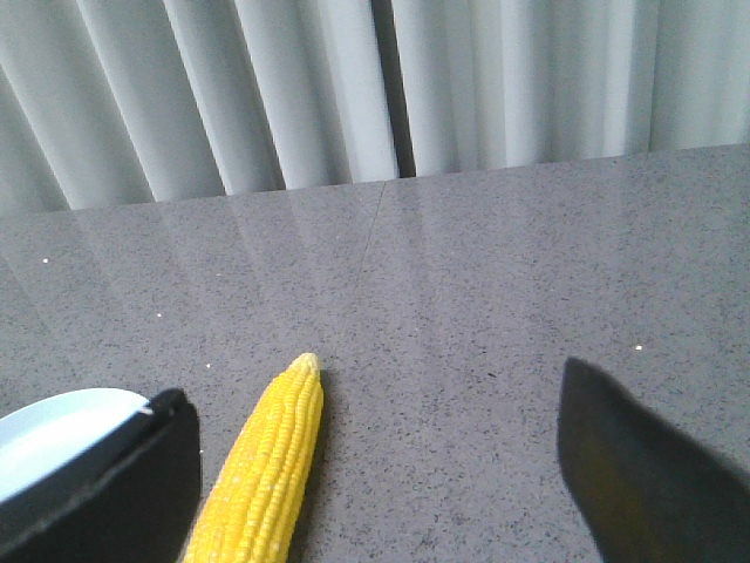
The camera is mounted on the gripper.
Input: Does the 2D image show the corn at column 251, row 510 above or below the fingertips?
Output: below
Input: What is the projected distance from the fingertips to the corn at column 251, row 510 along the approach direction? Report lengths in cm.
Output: about 14.1 centimeters
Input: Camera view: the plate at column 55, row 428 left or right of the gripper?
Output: left
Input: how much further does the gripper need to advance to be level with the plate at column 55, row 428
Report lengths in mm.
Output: about 270 millimeters
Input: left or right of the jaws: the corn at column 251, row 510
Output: left
